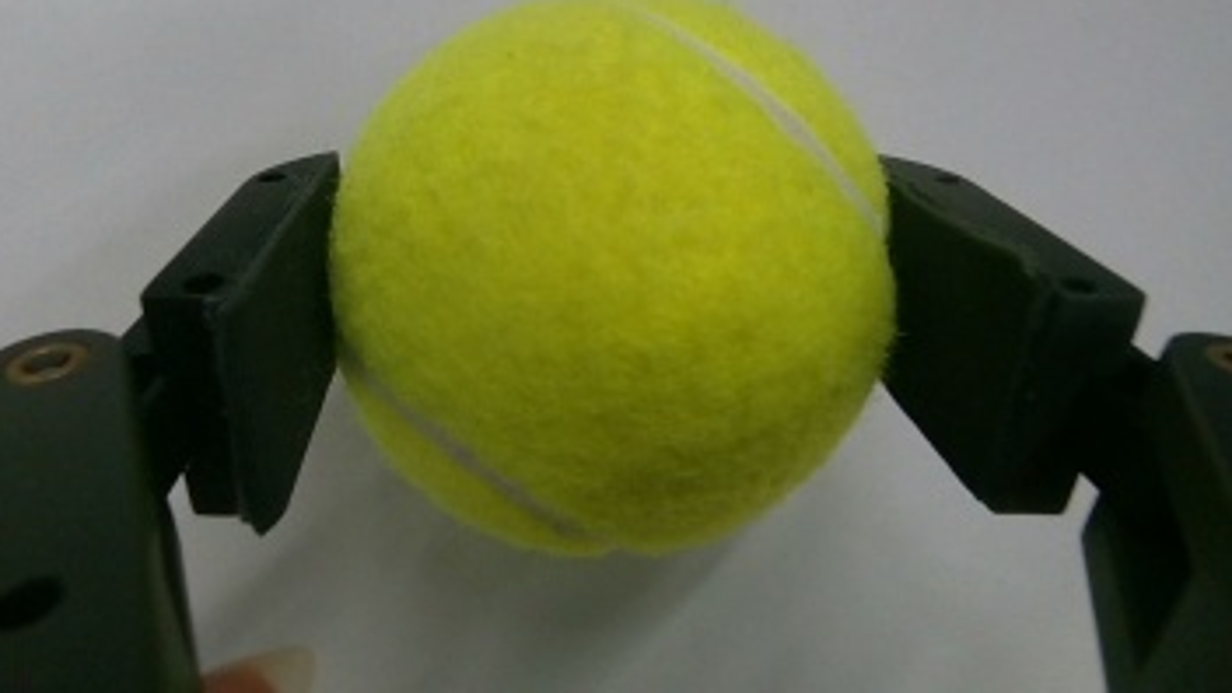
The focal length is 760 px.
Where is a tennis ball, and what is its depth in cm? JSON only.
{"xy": [614, 281], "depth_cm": 7.4}
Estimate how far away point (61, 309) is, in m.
0.117
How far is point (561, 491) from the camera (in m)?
0.083
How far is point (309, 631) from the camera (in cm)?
10.6
